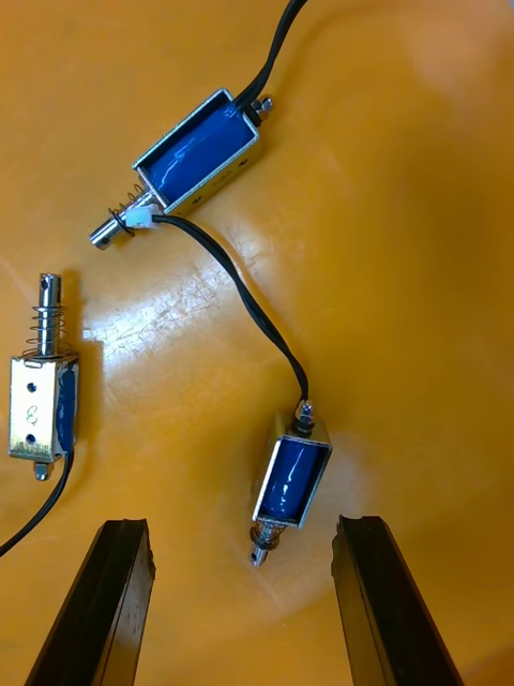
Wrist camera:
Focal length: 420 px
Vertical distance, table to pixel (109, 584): 5.2 centimeters
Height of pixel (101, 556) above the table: 4.5 centimeters
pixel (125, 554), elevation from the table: 4.4 centimeters
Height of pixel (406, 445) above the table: 0.0 centimeters
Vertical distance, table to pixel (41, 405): 1.5 centimeters
